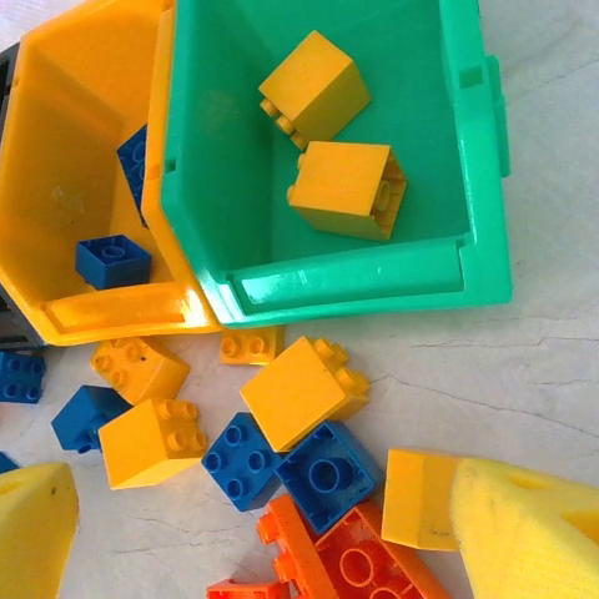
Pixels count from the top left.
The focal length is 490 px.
[request] Considering the location of the green bin at (266, 268), what displacement along the camera's left/right, up/down and forward/back would the orange lego at (139, 365) need to reach it?
1: right 2.6 inches, up 1.9 inches, back 2.5 inches
2: left 2.6 inches, down 1.9 inches, back 2.5 inches
3: left 2.6 inches, up 1.9 inches, back 2.5 inches
4: right 2.6 inches, down 1.9 inches, back 2.5 inches
[reply] 1
[request] To reach the yellow lego at (313, 94), does the orange lego at (139, 365) need to go left or right, judging by the image?
1: right
2: left
[reply] 1
[request] In this photo, which way must the yellow lego at (313, 94) travel vertically to reach the yellow-orange bin at (61, 194): up or down?
1: down
2: up
[reply] 1
[request] Direction check: does moving the green bin at (266, 268) to the yellow-orange bin at (61, 194) mean going left or right in the image?
1: left
2: right
[reply] 1
